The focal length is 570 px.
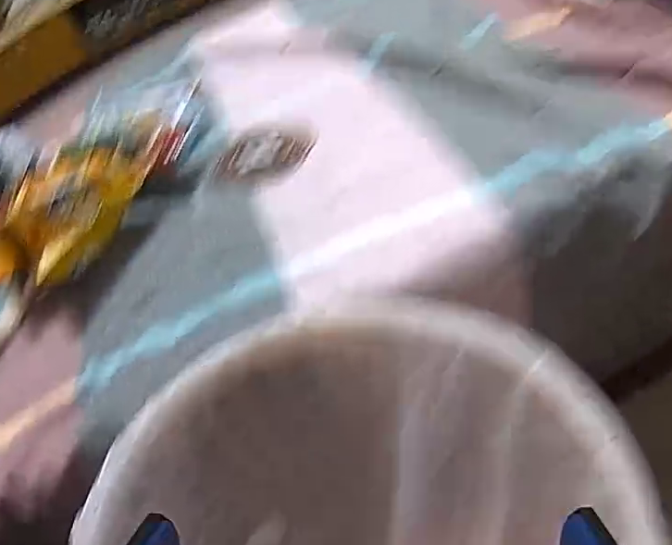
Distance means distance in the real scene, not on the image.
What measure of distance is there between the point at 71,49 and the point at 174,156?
6.991ft

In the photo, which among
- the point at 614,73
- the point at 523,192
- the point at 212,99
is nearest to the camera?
the point at 523,192

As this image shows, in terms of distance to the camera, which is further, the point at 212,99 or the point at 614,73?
the point at 212,99

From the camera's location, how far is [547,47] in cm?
40.3

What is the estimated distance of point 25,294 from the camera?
1.277ft

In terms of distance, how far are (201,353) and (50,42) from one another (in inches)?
90.76

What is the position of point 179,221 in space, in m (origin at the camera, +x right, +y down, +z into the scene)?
(-0.113, -0.039, 0.401)

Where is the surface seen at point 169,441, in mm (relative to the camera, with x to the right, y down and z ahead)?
(-90, 87, 286)

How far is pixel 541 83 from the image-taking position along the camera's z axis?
1.236 feet

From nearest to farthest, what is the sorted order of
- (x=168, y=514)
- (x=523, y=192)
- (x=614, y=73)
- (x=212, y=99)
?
(x=168, y=514)
(x=523, y=192)
(x=614, y=73)
(x=212, y=99)

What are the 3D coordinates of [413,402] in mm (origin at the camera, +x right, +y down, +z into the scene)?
(41, 69, 297)

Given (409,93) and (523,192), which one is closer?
(523,192)

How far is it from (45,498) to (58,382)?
75 mm

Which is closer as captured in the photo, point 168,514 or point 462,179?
point 168,514

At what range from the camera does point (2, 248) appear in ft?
1.203

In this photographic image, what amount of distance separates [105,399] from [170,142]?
0.208 m

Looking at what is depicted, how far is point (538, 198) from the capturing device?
316mm

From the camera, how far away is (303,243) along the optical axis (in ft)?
1.131

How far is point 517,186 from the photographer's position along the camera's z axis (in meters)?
0.326

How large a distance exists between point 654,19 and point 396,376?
36.7cm

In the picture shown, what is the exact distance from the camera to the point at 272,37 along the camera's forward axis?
0.560m

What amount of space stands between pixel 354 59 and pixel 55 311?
1.057ft

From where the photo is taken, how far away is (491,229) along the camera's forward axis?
31.4 centimetres
